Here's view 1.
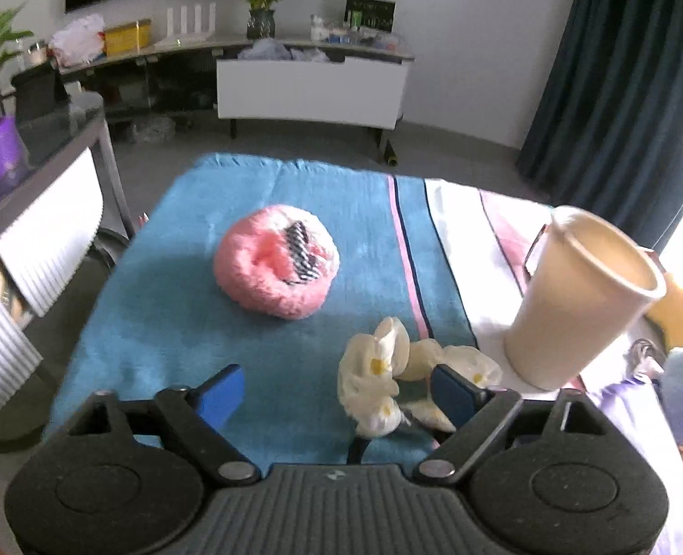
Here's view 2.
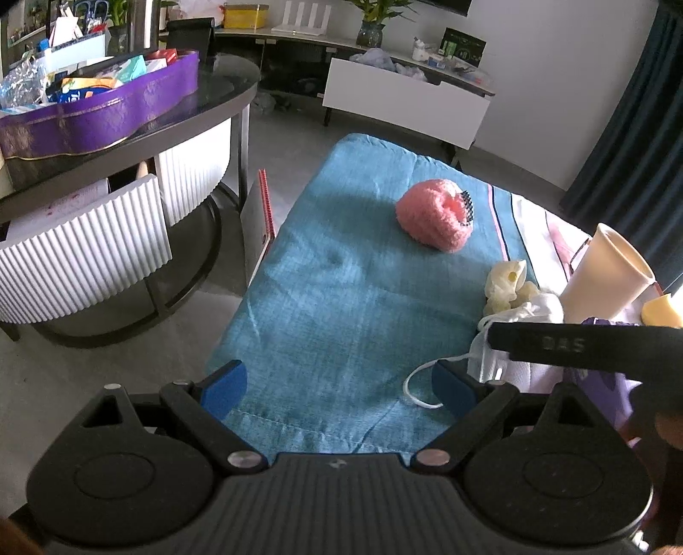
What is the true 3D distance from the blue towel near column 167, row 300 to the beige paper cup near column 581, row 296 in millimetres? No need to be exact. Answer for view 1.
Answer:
264 mm
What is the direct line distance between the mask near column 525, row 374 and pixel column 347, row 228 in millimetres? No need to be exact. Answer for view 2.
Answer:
206 mm
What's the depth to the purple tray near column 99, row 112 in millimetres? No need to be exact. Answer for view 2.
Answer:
201 mm
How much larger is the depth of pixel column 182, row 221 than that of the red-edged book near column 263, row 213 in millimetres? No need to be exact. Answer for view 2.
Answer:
155 mm
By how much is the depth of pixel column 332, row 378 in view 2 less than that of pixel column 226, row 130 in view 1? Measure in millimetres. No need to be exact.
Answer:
1130 mm
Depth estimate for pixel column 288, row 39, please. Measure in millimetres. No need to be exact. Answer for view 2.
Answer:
974 mm
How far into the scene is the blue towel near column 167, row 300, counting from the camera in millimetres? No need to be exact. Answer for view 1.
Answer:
220 mm
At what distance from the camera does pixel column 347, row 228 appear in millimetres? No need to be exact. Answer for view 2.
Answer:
306 mm
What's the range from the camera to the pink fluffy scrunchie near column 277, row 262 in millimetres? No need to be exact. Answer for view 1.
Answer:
179 mm
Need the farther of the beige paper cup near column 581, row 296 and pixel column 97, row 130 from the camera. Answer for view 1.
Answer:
pixel column 97, row 130
